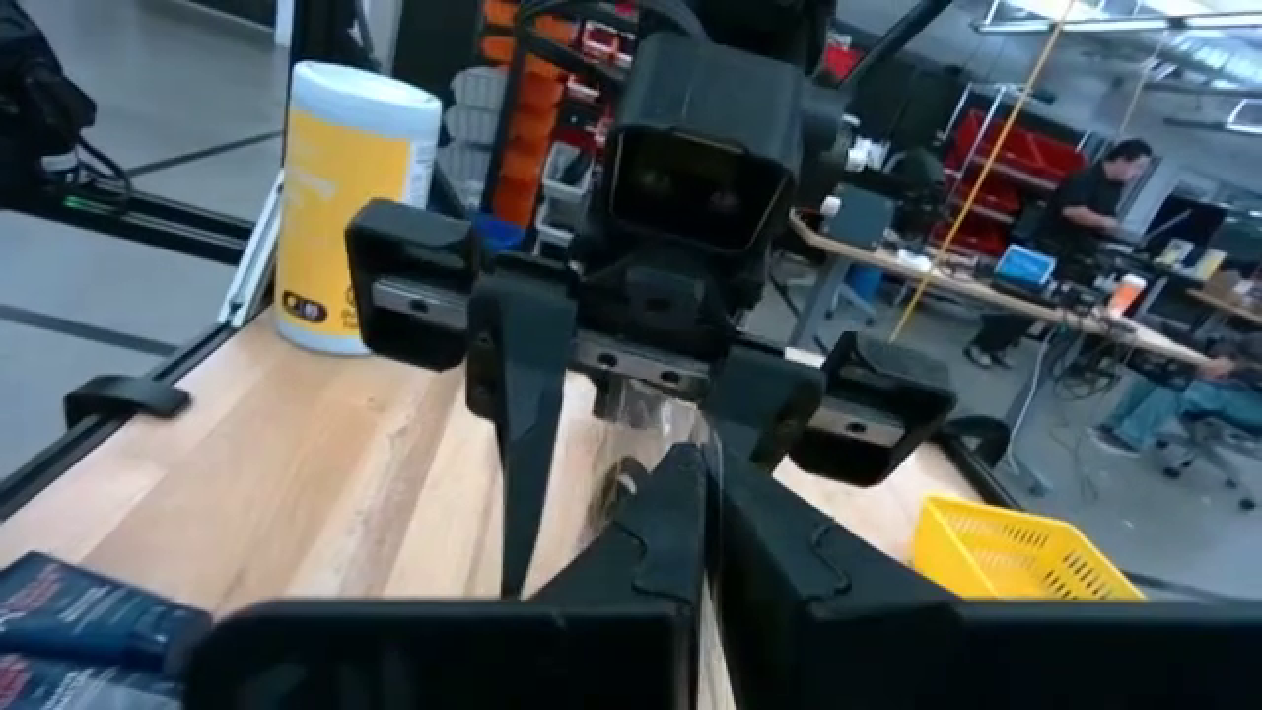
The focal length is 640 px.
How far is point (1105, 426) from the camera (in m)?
3.526
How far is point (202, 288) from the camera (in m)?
2.142
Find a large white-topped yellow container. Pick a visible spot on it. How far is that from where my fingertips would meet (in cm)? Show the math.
Where the fingertips would meet: at (695, 467), depth: about 10.9 cm
Large white-topped yellow container: at (365, 119), depth: about 44.8 cm
Ahead = object depth - fingertip depth = 44.8 - 10.9 = 33.9 cm
Right of the fingertips: about -20.0 cm
Down from the fingertips: about -18.8 cm
Distance = sqrt(ahead^2 + right^2 + down^2) = sqrt(33.9^2 + (-20.0)^2 + (-18.8)^2) = 43.6 cm
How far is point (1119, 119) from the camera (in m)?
4.527
